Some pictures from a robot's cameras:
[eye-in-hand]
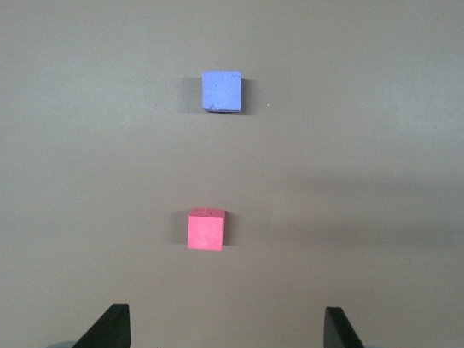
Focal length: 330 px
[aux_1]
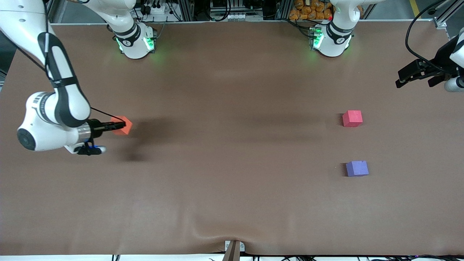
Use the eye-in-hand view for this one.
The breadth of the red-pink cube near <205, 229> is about 6 cm.
